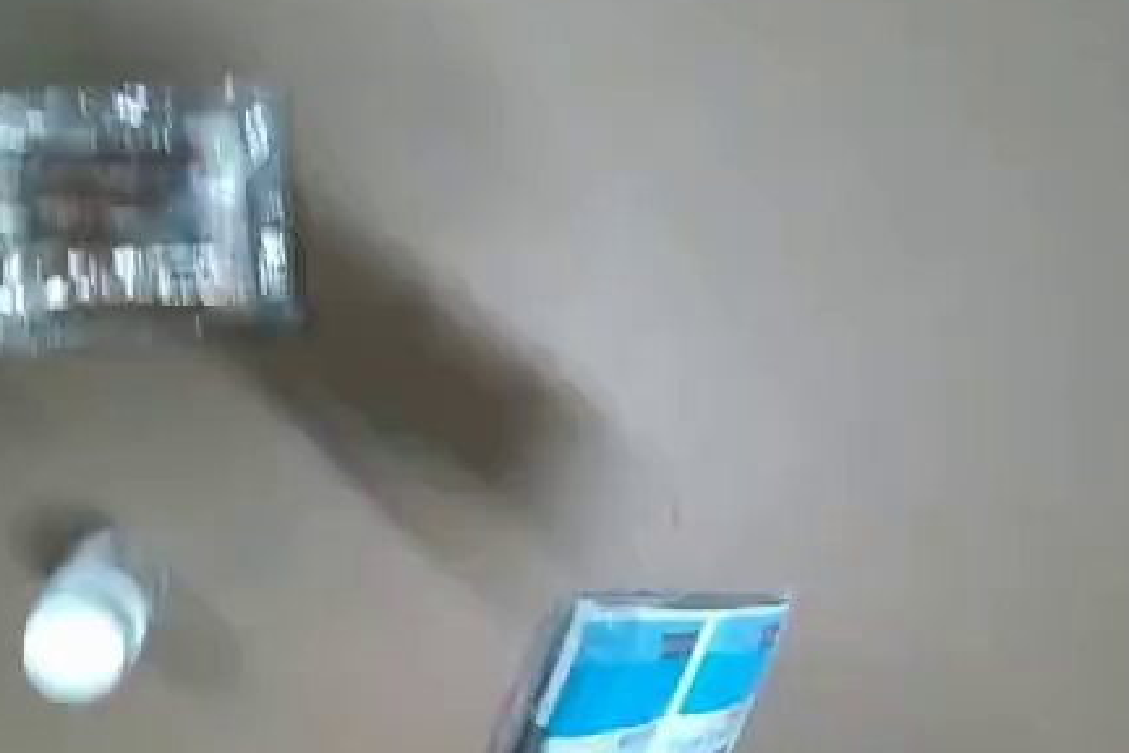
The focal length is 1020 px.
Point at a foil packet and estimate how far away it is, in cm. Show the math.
Location: (103, 218)
Edge pixels: (92, 88), (107, 313)
Span in pixels = √((107 − 92)² + (313 − 88)²) = 225 px
Actual span ≈ 6.5 cm
Distance from the camera = focal length × actual span / span in pixels = 1020 × 6.5 / 225 = 29.5 cm
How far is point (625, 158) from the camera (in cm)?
32.0
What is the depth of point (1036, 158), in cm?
33.8
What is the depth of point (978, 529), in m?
0.382
